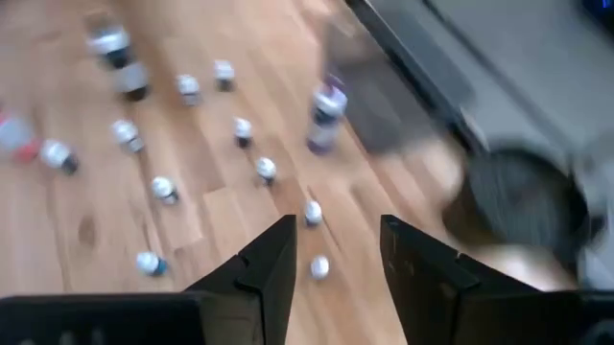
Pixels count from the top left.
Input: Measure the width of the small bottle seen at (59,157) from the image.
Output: Maybe 0.027 m.
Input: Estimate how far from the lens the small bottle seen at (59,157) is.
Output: 0.334 m from the camera.
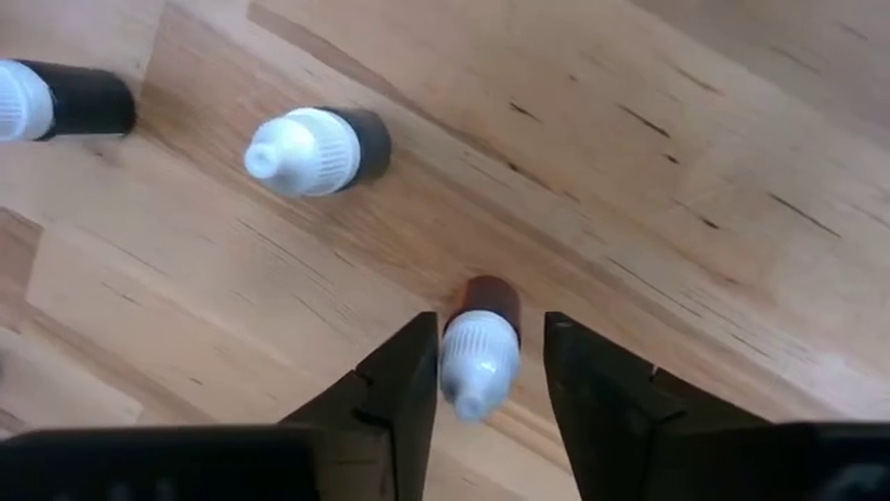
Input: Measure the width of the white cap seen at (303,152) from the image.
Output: Maybe 0.017 m.
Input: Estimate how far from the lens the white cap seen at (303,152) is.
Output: 0.079 m from the camera.
